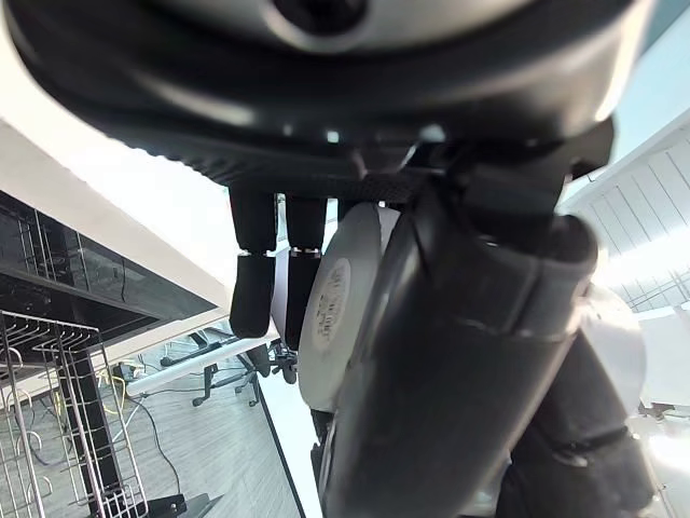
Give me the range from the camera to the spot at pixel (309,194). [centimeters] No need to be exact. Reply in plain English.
The spot at pixel (309,194) appears at a camera distance of 11 cm.
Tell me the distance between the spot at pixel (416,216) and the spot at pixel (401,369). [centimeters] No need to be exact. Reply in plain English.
Between the spot at pixel (416,216) and the spot at pixel (401,369), the distance is 3 cm.
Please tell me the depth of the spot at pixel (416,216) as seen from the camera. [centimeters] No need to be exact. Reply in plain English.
In camera coordinates, the spot at pixel (416,216) has a depth of 6 cm.
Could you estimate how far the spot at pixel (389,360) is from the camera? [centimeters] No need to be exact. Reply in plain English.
Along the camera's viewing axis, the spot at pixel (389,360) is 6 cm out.
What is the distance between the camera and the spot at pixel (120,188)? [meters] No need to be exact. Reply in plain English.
From the lens, the spot at pixel (120,188) is about 0.24 m away.
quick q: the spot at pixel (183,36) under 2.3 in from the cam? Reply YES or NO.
YES
